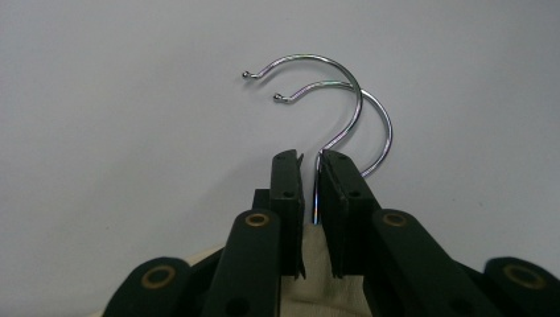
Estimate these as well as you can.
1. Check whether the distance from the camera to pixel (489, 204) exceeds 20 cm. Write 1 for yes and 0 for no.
0
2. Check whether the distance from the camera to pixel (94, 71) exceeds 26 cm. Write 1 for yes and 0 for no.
0
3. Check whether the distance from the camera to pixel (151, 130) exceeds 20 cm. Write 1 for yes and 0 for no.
0
